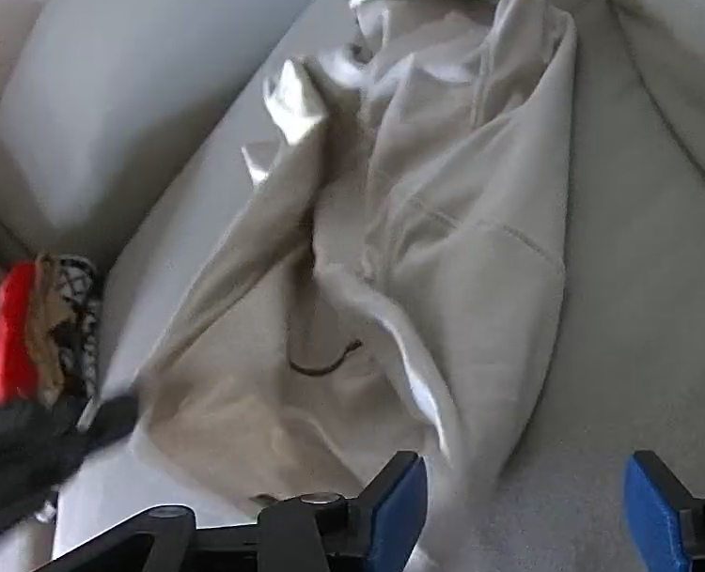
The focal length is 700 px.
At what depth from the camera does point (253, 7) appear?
0.611 m

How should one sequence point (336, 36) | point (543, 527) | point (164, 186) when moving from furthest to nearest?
point (164, 186) > point (336, 36) > point (543, 527)

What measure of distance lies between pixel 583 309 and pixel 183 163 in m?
0.578

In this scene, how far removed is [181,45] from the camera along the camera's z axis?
0.650 m

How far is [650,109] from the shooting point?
25.7cm

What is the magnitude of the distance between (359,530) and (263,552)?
0.65 inches

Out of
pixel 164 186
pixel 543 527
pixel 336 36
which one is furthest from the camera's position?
pixel 164 186

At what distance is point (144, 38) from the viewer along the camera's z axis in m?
0.655

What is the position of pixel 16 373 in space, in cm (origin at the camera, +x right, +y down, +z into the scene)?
(-38.8, 9.0, 73.2)

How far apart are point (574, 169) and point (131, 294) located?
0.574 metres

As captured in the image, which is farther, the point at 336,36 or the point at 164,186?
the point at 164,186

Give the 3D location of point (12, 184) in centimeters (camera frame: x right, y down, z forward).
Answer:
(-44.1, -13.0, 82.1)

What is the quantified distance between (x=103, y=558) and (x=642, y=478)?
0.084 meters

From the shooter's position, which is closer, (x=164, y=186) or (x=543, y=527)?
(x=543, y=527)

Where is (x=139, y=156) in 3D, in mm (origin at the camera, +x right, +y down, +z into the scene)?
(-237, -140, 739)

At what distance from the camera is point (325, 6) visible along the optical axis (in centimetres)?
57.2

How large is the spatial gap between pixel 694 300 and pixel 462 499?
4.16 inches

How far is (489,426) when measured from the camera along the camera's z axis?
23.6 centimetres

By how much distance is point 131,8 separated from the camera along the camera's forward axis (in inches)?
25.22

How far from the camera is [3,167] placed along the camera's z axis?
31.92 inches

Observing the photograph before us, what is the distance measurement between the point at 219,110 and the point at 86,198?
222 mm

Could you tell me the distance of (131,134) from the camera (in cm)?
72.5
